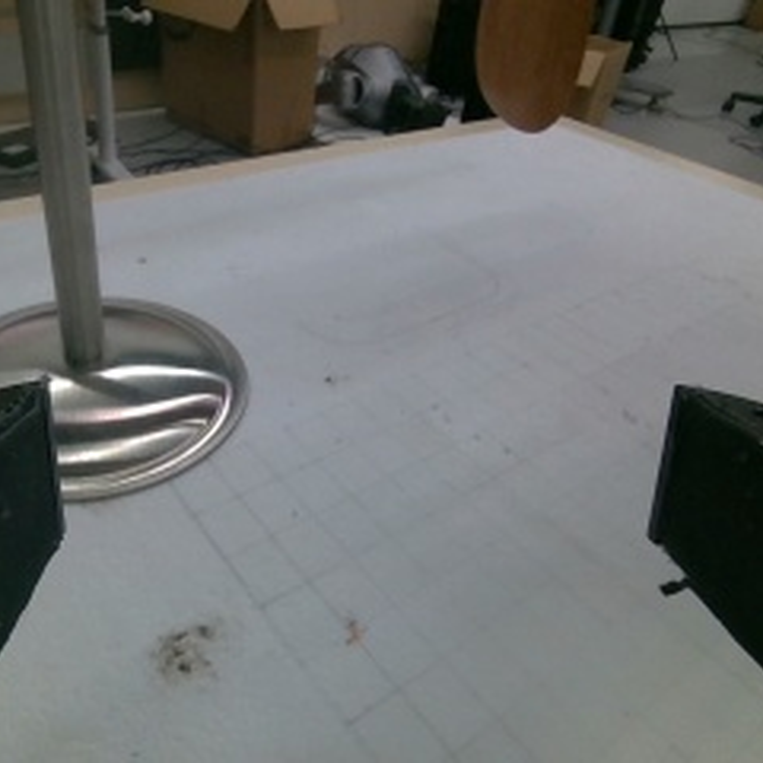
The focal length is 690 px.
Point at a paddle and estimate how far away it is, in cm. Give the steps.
Pixel: (513, 74)
Endpoints: (478, 66), (580, 66)
Size in pixels = 580 - 478 = 102 px
Real size ≈ 3.6 cm
Depth = focal length · real size / size in pixels = 690 · 3.6 / 102 = 24.4 cm
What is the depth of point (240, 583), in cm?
24.4
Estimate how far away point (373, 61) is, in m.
2.476
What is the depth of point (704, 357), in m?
0.384
